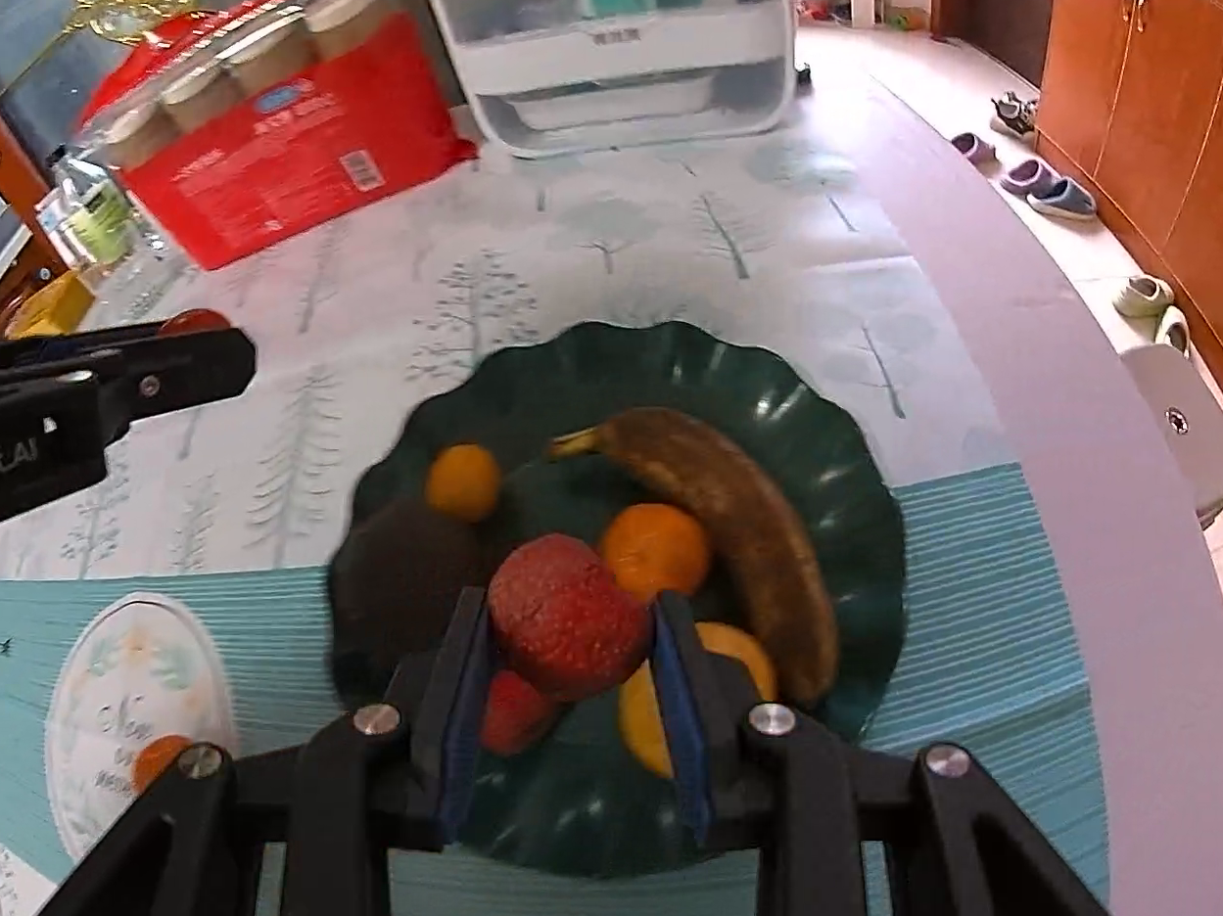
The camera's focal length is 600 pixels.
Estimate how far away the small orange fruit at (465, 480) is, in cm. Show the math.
Actual size ≈ 3.3 cm
Opposite edges: (430, 467), (499, 493)
Apparent size = sqrt((499 - 430)^2 + (493 - 467)^2) = 74 px
Distance = focal length * actual size / apparent size = 600 * 3.3 / 74 = 26.8 cm
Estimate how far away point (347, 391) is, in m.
0.35
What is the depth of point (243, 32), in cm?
32.1
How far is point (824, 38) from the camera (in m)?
2.05
